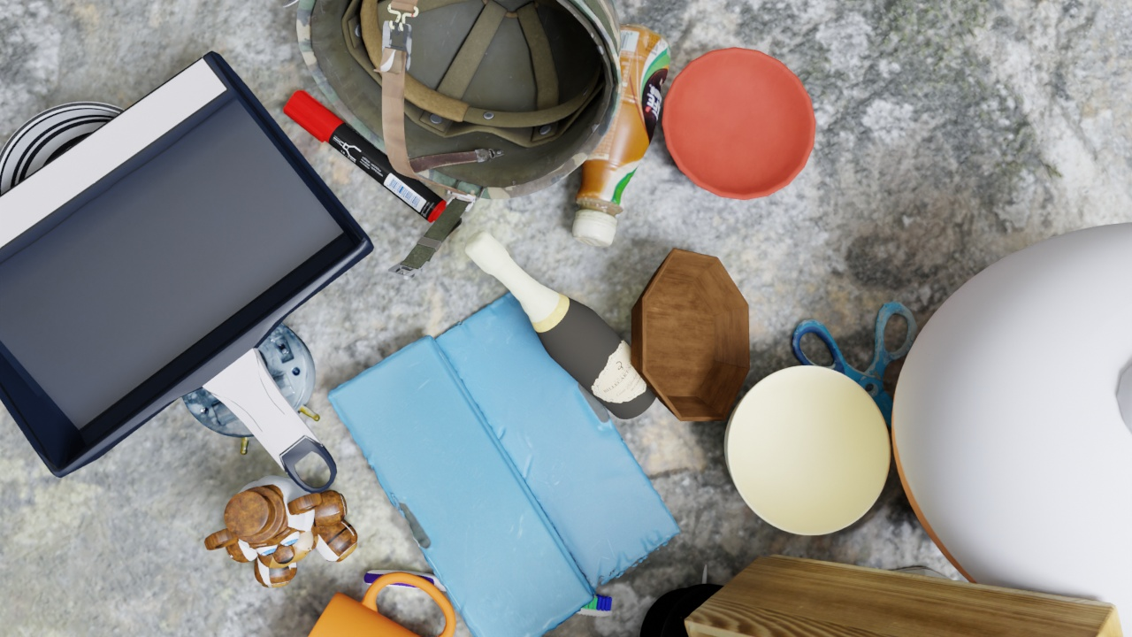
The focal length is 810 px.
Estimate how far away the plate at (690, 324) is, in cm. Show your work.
Opposite edges: (688, 250), (688, 422)
Real span across the line of sight ≈ 12.7 cm
Span in the image = 422 − 250 = 172 px
Distance = focal length × real span ÷ span in the image = 810 × 12.7 ÷ 172 = 59.8 cm
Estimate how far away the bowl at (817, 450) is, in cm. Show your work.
Opposite edges: (807, 365), (807, 536)
Real span across the line of sight ≈ 12.7 cm
Span in the image = 536 − 365 = 171 px
Distance = focal length × real span ÷ span in the image = 810 × 12.7 ÷ 171 = 60.2 cm
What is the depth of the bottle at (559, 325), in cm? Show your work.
Opposite edges: (474, 237), (647, 409)
Real span across the line of sight ≈ 17.1 cm
Span in the image = √((647 − 474)² + (409 − 237)²) = 244 px
Distance = focal length × real span ÷ span in the image = 810 × 17.1 ÷ 244 = 56.8 cm
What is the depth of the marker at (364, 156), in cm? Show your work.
Opposite edges: (290, 98), (439, 216)
Real span across the line of sight ≈ 14.7 cm
Span in the image = √((439 − 290)² + (216 − 98)²) = 190 px
Distance = focal length × real span ÷ span in the image = 810 × 14.7 ÷ 190 = 62.7 cm
